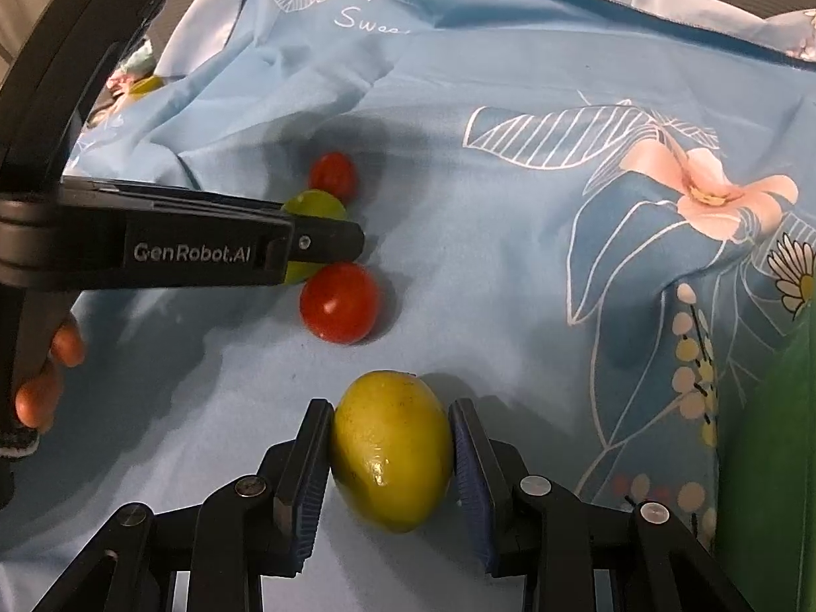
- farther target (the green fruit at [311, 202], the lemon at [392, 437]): green fruit
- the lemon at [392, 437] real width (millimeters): 33
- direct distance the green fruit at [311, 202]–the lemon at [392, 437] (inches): 4.7
